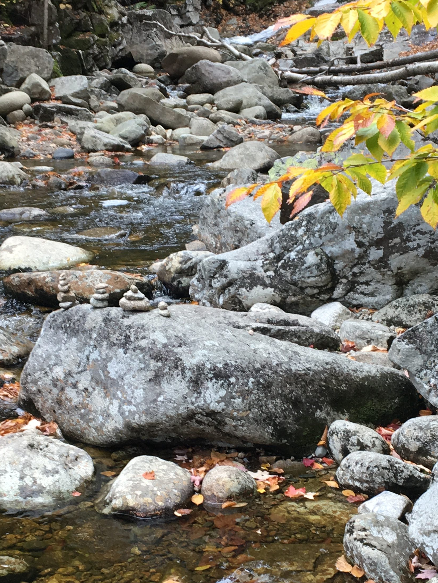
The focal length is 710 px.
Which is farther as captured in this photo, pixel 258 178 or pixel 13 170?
pixel 13 170

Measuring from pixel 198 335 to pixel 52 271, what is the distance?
13.0ft

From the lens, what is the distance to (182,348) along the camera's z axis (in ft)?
17.1

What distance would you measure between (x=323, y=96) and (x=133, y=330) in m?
2.89

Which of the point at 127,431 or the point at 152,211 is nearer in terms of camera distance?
the point at 127,431

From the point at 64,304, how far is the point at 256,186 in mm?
3401

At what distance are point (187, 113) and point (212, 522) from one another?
18.6 m

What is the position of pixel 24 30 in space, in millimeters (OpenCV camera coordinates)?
(-6259, -8355, 23717)

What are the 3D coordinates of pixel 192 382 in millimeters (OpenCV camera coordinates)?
(-191, 659, 5064)

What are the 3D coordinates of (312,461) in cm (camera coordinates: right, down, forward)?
(67, 122, 504)

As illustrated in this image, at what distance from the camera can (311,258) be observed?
7.48 meters

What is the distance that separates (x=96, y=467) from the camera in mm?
5012

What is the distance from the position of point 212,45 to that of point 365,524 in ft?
87.0

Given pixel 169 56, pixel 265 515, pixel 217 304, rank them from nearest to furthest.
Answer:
pixel 265 515 < pixel 217 304 < pixel 169 56

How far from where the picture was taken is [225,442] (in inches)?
203

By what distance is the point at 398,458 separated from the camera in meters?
4.74

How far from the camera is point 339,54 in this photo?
27.7 m

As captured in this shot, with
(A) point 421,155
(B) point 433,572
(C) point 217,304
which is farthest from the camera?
(C) point 217,304

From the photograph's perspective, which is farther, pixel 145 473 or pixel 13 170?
pixel 13 170

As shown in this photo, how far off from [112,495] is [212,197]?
226 inches

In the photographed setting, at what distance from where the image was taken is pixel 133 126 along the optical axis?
19.0 m

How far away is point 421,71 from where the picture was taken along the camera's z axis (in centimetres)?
895

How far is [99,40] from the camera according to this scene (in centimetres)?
2601
